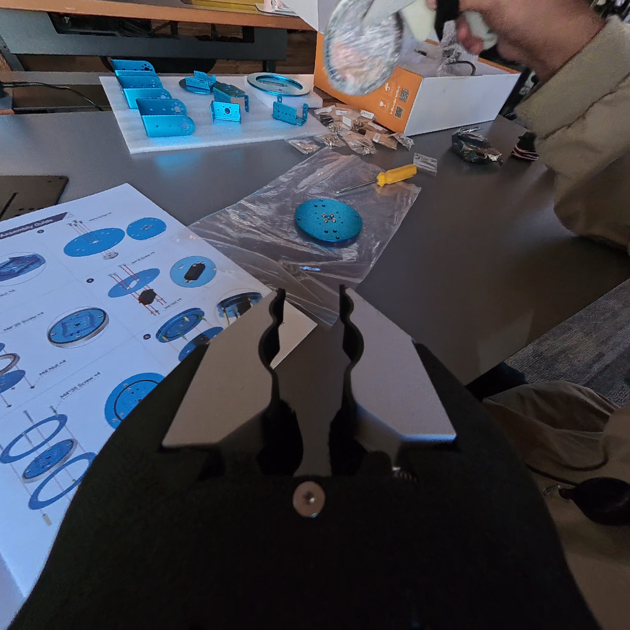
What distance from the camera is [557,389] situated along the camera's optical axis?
35.8 centimetres

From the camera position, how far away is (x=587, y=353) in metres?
1.233

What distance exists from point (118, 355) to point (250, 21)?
4.450 feet

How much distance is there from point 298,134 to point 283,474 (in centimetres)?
47.8

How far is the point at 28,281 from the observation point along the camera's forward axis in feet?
0.707

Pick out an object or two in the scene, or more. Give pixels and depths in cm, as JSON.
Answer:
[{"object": "instruction sheet", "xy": [85, 306], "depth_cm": 20.9}, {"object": "grey desk", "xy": [477, 238], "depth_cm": 33.6}, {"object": "blue plate", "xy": [328, 220], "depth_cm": 31.0}, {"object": "orange box", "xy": [402, 92], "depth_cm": 45.5}]

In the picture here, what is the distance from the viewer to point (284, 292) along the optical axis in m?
0.143

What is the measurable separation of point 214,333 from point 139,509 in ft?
0.550

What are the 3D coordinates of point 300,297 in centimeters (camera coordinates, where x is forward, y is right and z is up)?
(24.4, -1.3, 1.6)

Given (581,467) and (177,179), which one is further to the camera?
(177,179)

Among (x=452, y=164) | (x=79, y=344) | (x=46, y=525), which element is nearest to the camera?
(x=46, y=525)

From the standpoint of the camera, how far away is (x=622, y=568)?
0.161 meters

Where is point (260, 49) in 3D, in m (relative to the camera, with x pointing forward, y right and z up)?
(1.074, -0.221, 1.081)

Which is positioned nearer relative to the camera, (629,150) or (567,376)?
(629,150)

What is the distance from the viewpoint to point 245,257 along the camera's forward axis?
0.864 ft

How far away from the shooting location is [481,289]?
28.2 cm

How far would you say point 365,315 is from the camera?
0.360ft

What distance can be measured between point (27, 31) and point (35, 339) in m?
1.238
